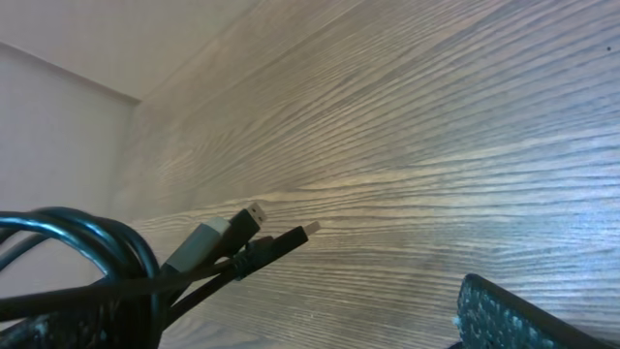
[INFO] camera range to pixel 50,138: 82.2 cm
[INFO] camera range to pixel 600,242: 17.7 cm
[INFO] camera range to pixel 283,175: 38.7 cm
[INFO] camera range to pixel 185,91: 69.7 cm
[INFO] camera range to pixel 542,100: 21.5 cm
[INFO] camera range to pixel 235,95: 52.6 cm
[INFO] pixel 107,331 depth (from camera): 7.8 cm
